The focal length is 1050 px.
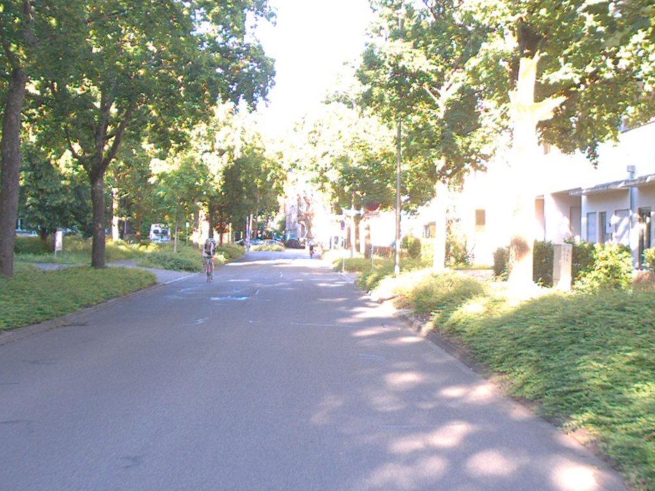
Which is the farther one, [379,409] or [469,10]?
[469,10]

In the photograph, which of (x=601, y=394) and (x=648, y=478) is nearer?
(x=648, y=478)

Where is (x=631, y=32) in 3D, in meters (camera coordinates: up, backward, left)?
(1.88, -9.67, -2.82)

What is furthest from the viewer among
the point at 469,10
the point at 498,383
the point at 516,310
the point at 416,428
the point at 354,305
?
the point at 354,305

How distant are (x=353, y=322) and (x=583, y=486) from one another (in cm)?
1341

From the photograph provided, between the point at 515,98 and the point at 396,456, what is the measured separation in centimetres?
1235

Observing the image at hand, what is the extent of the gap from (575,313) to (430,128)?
18.5 metres

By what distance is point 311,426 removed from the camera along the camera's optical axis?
343 inches

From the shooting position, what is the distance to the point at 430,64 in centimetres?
2835

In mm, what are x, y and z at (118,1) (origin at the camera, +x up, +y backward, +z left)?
(4833, -21947, 4354)

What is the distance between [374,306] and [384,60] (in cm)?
665

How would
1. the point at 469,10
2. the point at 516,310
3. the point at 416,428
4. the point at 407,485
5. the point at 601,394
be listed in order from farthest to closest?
the point at 469,10 → the point at 516,310 → the point at 601,394 → the point at 416,428 → the point at 407,485

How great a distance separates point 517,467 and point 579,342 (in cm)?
351

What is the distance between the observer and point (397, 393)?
10.8 metres

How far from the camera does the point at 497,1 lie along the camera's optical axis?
57.1 ft

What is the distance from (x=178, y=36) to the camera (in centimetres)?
2515

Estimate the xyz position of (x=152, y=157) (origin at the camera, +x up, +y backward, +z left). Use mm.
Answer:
(4439, -56004, 9281)

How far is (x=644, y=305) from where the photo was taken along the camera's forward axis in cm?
1085

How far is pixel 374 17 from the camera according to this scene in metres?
32.6

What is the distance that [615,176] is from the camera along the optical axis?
125 feet

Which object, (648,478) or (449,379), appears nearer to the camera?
(648,478)

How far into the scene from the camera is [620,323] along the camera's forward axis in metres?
10.2

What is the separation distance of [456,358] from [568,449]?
6.39m
